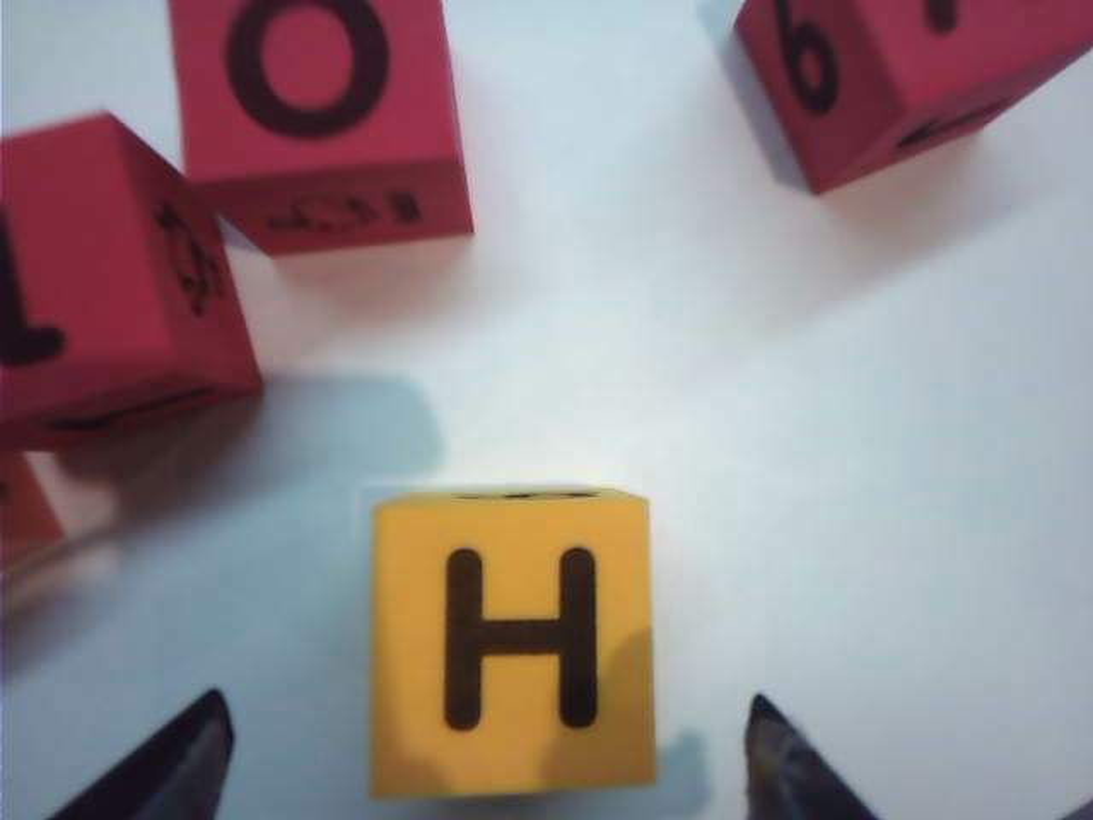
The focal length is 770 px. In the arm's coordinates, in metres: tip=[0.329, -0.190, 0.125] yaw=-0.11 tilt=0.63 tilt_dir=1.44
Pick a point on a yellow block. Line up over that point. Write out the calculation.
Yellow block: pixel (514, 614)
Spot straight below the gripper: (502, 660)
Gap right in the picture ≈ 0.002 m
Gap up in the picture ≈ 0.008 m
Picture right, in the arm's axes = (cos(yaw), sin(yaw)) = (cos(-0.11), sin(-0.11)) = (0.994, -0.110)
Picture up, in the arm's axes = (-sin(yaw), cos(yaw)) = (0.110, 0.994)
Move = gap right × picture right + gap up × picture up = 0.002 × (0.994, -0.110) + 0.008 × (0.110, 0.994) = (0.003, 0.008) m
New position = tip + move = (0.329, -0.190) + (0.003, 0.008) = (0.332, -0.182) m
Distance to move = √(0.003² + 0.008²) = 0.009 m
Already lined up (within 0.02 m)? 0.009 < 0.02, so yes
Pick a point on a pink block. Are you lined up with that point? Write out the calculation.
Pink block: pixel (875, 81)
Spot straight below the gripper: (502, 660)
Gap right in the picture ≈ 0.069 m
Gap up in the picture ≈ 0.112 m
Picture right, in the arm's axes = (cos(yaw), sin(yaw)) = (cos(-0.11), sin(-0.11)) = (0.994, -0.110)
Picture up, in the arm's axes = (-sin(yaw), cos(yaw)) = (0.110, 0.994)
Move = gap right × picture right + gap up × picture up = 0.069 × (0.994, -0.110) + 0.112 × (0.110, 0.994) = (0.081, 0.104) m
New position = tip + move = (0.329, -0.190) + (0.081, 0.104) = (0.410, -0.086) m
Distance to move = √(0.081² + 0.104²) = 0.132 m
Lined up (within 0.02 m)? 0.132 ≥ 0.02, so no
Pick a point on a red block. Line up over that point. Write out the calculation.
Red block: pixel (320, 127)
Spot straight below the gripper: (502, 660)
Gap right in the picture ≈ -0.037 m
Gap up in the picture ≈ 0.095 m
Picture right, in the arm's axes = (cos(yaw), sin(yaw)) = (cos(-0.11), sin(-0.11)) = (0.994, -0.110)
Picture up, in the arm's axes = (-sin(yaw), cos(yaw)) = (0.110, 0.994)
Move = gap right × picture right + gap up × picture up = -0.037 × (0.994, -0.110) + 0.095 × (0.110, 0.994) = (-0.026, 0.099) m
New position = tip + move = (0.329, -0.190) + (-0.026, 0.099) = (0.303, -0.091) m
Distance to move = √((-0.026)² + 0.099²) = 0.102 m
Already lined up (within 0.02 m)? 0.102 ≥ 0.02, so no
